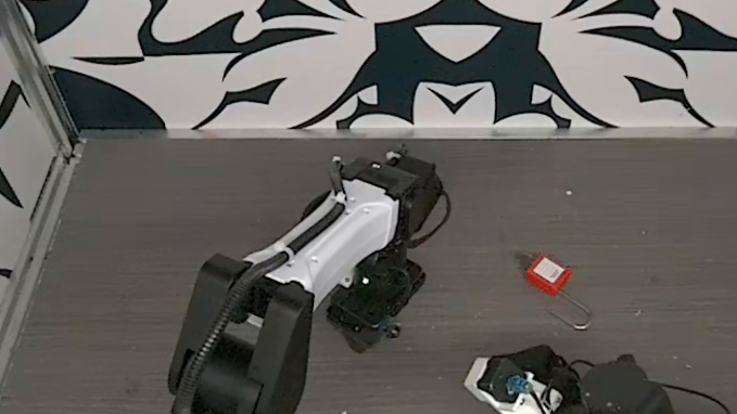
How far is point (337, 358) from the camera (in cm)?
99.8
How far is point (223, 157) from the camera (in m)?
1.241
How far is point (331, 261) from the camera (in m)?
0.693
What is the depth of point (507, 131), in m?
1.289
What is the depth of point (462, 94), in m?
1.237
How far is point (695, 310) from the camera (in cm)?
105.1
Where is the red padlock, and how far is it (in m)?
(545, 272), 1.064 m
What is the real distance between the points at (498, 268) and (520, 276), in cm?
3.4
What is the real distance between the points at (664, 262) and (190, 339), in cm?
68.0
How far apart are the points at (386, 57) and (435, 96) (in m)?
0.108
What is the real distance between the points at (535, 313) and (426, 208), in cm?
23.9
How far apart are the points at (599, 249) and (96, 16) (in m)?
0.754
